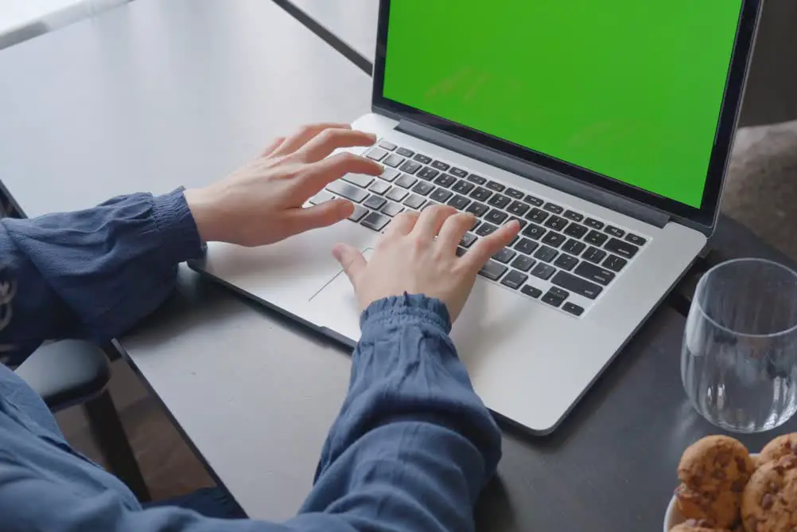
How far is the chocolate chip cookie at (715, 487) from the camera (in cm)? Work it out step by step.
Edge pixels: (723, 434), (698, 520)
Real size ≈ 5.4 cm
Size in pixels = √((723 − 698)² + (520 − 434)²) = 90 px
Focal length ≈ 950 px
Depth = focal length × real size / size in pixels = 950 × 5.4 / 90 = 57.0 cm
